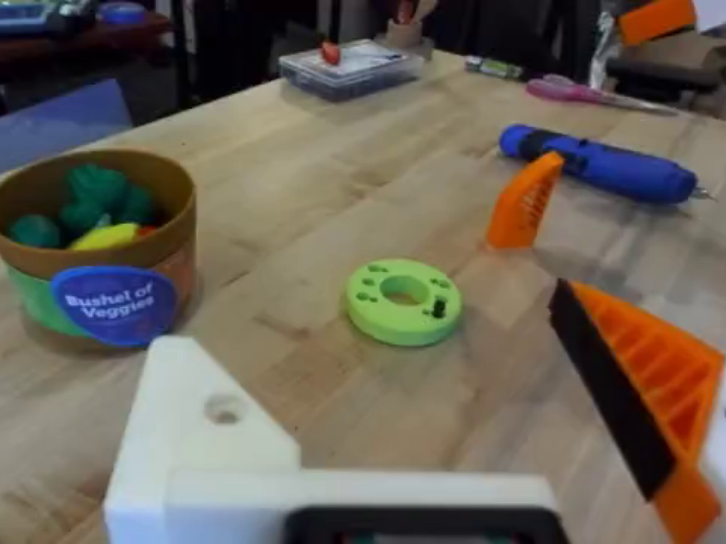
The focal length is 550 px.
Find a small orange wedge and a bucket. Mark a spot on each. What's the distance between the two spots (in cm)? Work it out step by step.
Small orange wedge: pixel (525, 200), depth ≈ 48.4 cm
Bucket: pixel (89, 287), depth ≈ 33.4 cm
Offset in the image plane ≈ 33.5 cm
Depth offset = 48.4 − 33.4 = 15.0 cm
Total distance = √(offset in the image plane² + depth offset²) = √(33.5² + 15.0²) = 36.7 cm
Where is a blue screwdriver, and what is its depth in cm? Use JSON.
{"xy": [596, 163], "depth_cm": 59.7}
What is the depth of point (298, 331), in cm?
41.3
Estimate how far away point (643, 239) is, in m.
0.535
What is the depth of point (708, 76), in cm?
124.7
